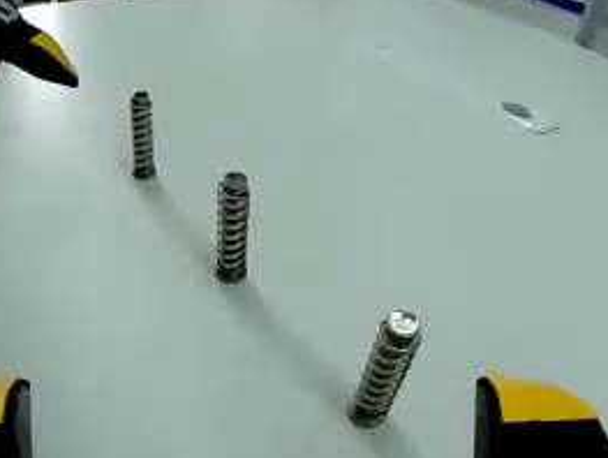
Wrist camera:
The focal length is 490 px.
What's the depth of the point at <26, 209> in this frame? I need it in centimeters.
About 27 centimeters from the camera.
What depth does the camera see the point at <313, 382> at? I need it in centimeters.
That's 20 centimeters.
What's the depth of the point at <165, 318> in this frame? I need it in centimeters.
Somewhere near 22 centimeters.
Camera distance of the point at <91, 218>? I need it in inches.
Somewhere near 11 inches.
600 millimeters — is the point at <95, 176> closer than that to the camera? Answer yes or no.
Yes
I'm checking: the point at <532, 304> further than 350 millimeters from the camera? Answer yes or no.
No
